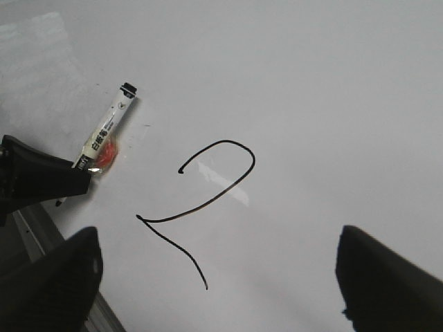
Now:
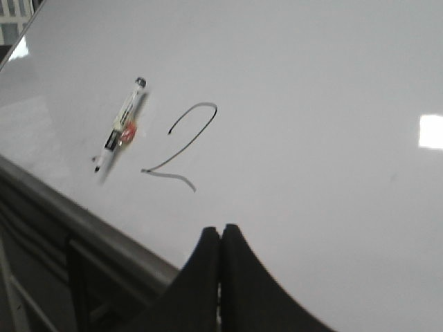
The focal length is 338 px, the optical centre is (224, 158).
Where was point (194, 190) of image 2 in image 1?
[206, 286]
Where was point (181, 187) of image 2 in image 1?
[189, 271]
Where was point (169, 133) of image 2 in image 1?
[179, 171]
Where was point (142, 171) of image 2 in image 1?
[137, 217]
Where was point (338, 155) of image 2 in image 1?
out of view
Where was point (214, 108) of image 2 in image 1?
[251, 156]
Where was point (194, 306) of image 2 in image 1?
on the gripper
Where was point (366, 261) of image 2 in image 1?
out of view
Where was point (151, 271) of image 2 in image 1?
out of view
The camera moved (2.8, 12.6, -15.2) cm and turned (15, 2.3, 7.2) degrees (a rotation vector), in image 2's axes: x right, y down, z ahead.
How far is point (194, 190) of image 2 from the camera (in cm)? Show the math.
Same point in image 1: (206, 286)
Lens distortion: small
Corrected for the turn = (206, 286) rotated by (-15, -2.3, -7.2) degrees = (213, 404)
Shift in y = 404 - 190 = 214 px
Pixels from centre = 404 - 158 = 246 px
Depth = (focal length × move down - pixels from centre × move ahead) / shift = (338 × 12.6 - 246 × (-15.2)) / 214 = (4258.8 - (-3739.2)) / 214 = 7998 / 214 = 37.4 cm
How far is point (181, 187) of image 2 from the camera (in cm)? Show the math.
Same point in image 1: (189, 271)
Lens distortion: small
Corrected for the turn = (189, 271) rotated by (-15, -2.3, -7.2) degrees = (192, 387)
Shift in y = 387 - 187 = 200 px
Pixels from centre = 387 - 158 = 229 px
Depth = (focal length × move down - pixels from centre × move ahead) / shift = (338 × 12.6 - 229 × (-15.2)) / 200 = (4258.8 - (-3480.8)) / 200 = 7739.6 / 200 = 38.7 cm
